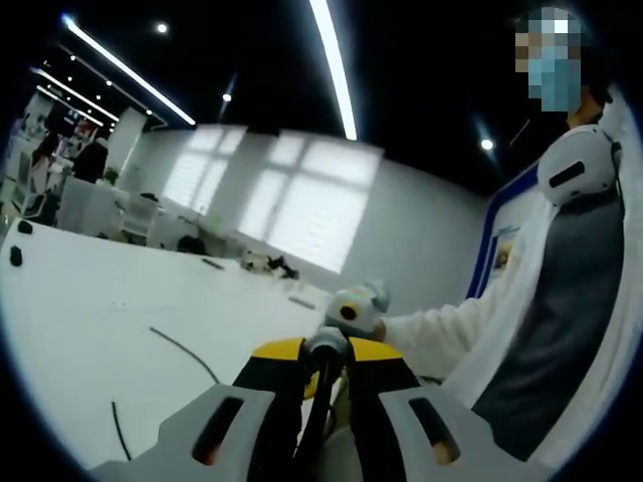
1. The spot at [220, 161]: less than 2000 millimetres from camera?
no
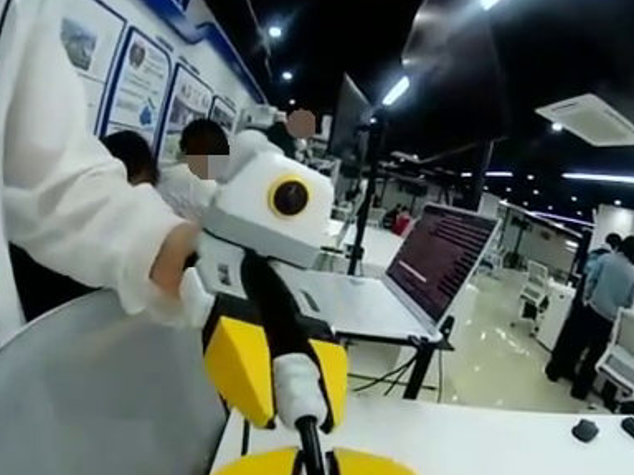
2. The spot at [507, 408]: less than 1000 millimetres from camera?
no
